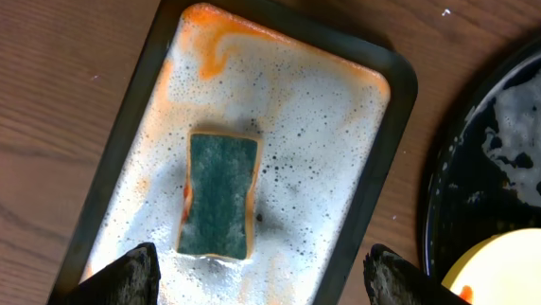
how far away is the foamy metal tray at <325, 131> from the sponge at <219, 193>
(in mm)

About 97mm

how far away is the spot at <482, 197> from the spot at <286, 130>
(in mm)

About 173mm

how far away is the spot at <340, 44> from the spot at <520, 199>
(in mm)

About 198mm

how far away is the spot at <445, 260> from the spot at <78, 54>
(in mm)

About 342mm

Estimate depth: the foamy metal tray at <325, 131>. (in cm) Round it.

About 25cm

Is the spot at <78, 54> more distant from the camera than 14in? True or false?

False

